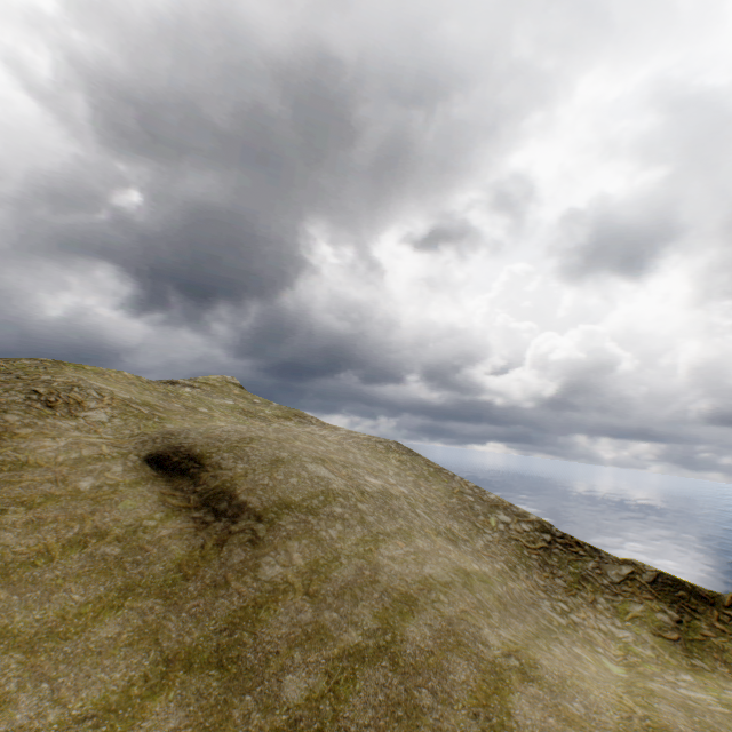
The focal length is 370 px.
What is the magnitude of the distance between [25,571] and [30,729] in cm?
496

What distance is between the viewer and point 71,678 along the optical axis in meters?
8.09

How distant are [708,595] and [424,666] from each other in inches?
1023

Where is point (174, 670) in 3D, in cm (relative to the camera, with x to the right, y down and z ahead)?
(-458, 729, 875)

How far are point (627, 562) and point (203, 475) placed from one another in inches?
1161

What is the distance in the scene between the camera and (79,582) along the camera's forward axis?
35.0 feet

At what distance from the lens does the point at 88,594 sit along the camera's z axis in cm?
1038

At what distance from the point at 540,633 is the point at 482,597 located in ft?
9.65

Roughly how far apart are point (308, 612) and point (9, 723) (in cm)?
641

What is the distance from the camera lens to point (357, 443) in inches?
1409

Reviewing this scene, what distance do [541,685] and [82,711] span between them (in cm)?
1119

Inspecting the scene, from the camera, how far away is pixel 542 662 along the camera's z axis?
11.3 m

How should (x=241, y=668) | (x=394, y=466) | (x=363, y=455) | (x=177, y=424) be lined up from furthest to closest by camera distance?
(x=394, y=466) → (x=363, y=455) → (x=177, y=424) → (x=241, y=668)

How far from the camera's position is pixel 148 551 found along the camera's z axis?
40.4 feet

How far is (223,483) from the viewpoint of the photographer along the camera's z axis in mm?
16453

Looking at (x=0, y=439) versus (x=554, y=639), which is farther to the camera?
(x=0, y=439)

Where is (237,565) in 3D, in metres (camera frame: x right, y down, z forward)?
(-4.29, 6.66, 12.21)

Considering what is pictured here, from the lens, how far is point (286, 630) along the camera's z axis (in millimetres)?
10188

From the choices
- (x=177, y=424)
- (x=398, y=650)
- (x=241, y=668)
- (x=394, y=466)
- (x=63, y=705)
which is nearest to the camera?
(x=63, y=705)

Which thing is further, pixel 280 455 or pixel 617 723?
pixel 280 455

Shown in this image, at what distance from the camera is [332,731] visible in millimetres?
7957

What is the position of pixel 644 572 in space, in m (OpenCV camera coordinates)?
(19.40, 14.38, 25.50)

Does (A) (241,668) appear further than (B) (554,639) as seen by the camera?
No
